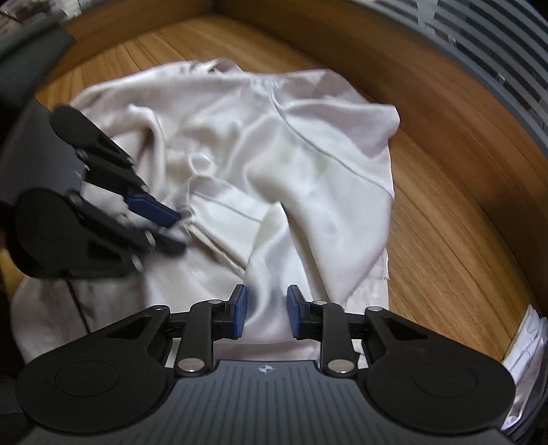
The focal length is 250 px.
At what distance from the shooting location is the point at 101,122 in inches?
10.63

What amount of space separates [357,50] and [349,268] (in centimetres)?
32.5

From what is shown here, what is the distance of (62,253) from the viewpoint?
96 mm

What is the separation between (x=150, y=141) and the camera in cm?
25.3

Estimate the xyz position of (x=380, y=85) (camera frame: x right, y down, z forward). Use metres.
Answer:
(0.172, -0.216, 0.300)

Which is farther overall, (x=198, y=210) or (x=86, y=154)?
(x=198, y=210)

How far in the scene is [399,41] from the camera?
0.736ft

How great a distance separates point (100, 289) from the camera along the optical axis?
18.4 cm

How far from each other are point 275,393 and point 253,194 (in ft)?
0.631

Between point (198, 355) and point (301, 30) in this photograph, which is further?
point (301, 30)

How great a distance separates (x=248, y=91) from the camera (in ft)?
0.888

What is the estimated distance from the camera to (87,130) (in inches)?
4.87

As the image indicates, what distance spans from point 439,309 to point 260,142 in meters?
0.249

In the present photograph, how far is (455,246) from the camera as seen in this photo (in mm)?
232

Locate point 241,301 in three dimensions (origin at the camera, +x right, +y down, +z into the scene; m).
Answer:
(-0.009, 0.030, 0.110)

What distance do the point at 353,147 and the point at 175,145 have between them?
0.621ft

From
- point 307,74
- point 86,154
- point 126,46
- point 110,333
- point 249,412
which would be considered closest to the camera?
point 249,412

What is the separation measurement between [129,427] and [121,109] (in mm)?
362

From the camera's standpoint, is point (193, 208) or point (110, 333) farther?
point (193, 208)

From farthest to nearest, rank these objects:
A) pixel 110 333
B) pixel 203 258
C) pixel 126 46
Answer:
pixel 126 46 > pixel 203 258 > pixel 110 333

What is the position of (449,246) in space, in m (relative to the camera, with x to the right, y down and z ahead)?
(0.211, 0.015, 0.233)

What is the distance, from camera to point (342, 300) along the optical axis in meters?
0.178

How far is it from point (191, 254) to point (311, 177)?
12.5cm
